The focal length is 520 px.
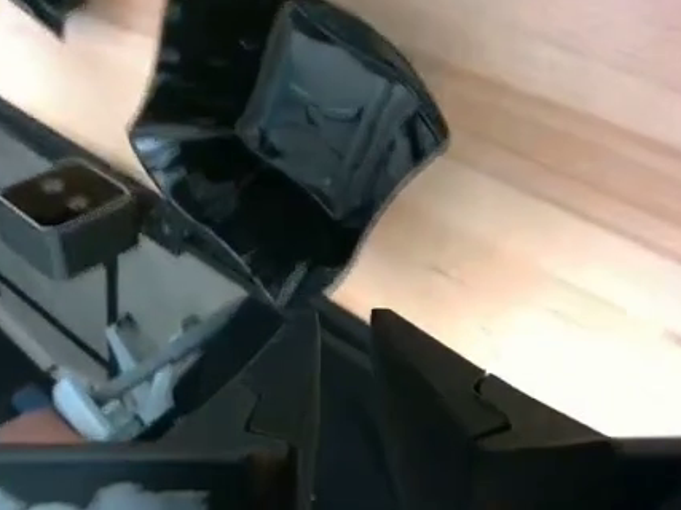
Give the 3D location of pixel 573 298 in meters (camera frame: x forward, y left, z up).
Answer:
(0.154, -0.067, -0.013)

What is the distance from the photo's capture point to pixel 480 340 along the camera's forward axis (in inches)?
6.90

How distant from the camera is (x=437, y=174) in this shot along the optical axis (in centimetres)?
16.1

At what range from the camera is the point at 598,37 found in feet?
0.41

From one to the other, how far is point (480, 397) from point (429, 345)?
1.8 cm

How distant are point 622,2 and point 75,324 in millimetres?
2500

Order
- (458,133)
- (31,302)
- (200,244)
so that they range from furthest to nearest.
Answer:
(31,302) > (200,244) > (458,133)

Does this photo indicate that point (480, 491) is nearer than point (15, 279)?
Yes

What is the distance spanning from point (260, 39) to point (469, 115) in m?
0.07

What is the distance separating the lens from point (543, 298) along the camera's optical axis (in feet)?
0.52

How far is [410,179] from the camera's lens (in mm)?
161

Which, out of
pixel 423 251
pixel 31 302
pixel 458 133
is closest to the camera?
pixel 458 133

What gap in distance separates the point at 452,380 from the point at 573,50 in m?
0.10

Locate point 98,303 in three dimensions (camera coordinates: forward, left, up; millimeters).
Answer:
(2060, 994, -199)

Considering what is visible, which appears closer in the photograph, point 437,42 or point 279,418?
point 279,418

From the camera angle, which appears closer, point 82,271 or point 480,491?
point 480,491

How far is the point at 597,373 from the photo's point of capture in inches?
6.26

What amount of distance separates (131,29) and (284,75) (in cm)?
8.2

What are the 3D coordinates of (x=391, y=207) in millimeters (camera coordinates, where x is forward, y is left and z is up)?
(174, -17, 16)

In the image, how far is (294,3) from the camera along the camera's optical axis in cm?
15.5

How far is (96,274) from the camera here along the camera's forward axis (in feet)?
6.50

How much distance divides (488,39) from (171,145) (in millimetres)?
105

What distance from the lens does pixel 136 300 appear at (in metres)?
1.88
